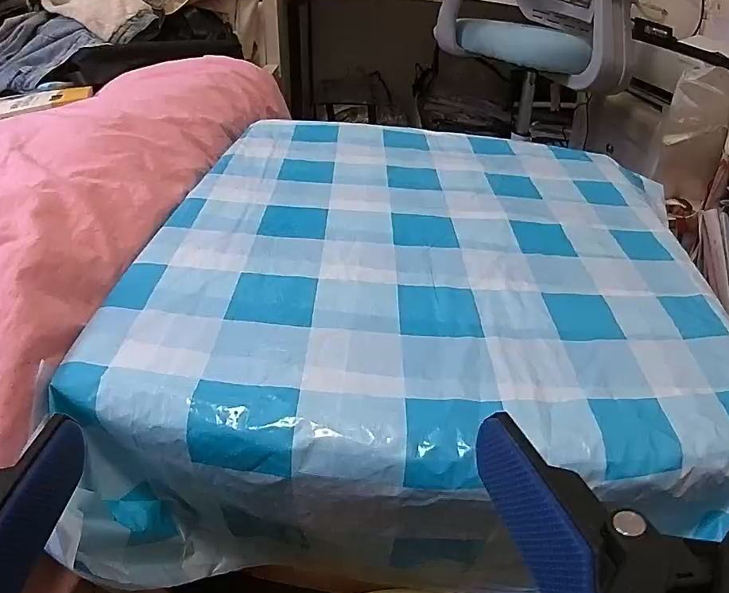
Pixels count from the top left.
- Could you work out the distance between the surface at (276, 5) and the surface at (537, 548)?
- approximately 1214 mm
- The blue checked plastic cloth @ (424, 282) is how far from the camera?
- approximately 364 mm
